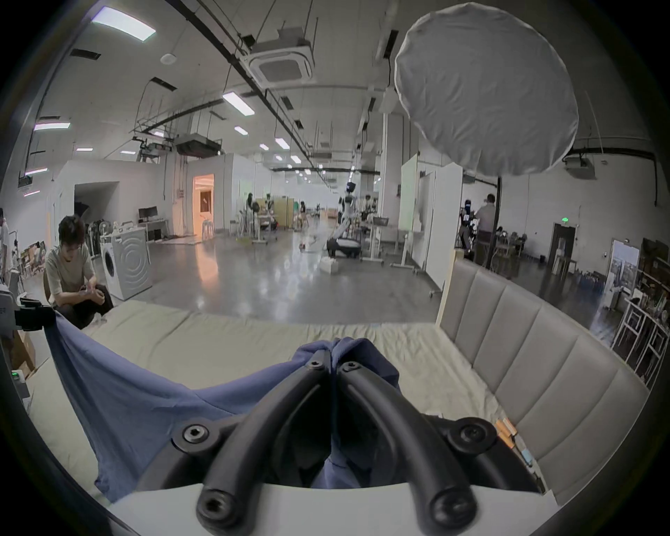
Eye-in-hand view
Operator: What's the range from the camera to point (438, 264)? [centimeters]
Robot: 265.5 cm
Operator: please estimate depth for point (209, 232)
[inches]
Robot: 225.1 in
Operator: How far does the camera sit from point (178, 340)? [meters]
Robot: 0.644 m
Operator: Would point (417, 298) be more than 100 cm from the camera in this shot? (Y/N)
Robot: Y
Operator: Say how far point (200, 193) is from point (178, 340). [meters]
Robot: 7.685 m
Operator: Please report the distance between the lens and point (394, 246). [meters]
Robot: 5.235 m
